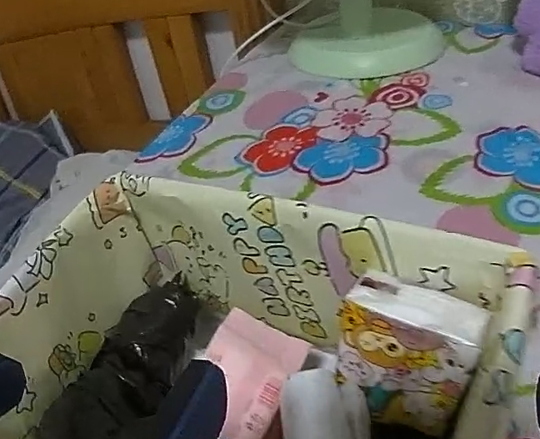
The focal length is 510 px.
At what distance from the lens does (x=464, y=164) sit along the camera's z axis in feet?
1.165

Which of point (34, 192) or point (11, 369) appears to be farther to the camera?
point (34, 192)

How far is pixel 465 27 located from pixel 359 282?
496 millimetres

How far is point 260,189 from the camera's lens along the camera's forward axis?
378 millimetres

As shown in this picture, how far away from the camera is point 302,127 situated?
0.437 meters

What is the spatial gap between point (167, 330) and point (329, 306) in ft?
0.244

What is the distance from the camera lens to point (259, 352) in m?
0.211

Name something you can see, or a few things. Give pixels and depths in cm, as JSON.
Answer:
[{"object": "pink pack", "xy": [252, 373], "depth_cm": 20.5}, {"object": "tissue pack", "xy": [414, 356], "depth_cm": 16.7}]

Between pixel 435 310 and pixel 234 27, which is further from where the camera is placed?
pixel 234 27

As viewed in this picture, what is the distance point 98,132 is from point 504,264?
90.9cm

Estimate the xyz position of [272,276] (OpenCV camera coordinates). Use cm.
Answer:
(0.1, 2.5, 22.2)

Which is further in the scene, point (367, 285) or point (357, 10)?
point (357, 10)

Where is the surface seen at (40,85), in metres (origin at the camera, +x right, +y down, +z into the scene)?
(-0.471, -0.263, 0.936)

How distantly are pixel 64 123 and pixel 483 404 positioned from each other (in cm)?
100.6

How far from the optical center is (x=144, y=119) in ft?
2.950

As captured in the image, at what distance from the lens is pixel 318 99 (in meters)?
0.470

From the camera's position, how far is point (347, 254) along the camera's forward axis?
0.192 metres

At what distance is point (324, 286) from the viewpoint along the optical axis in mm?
209
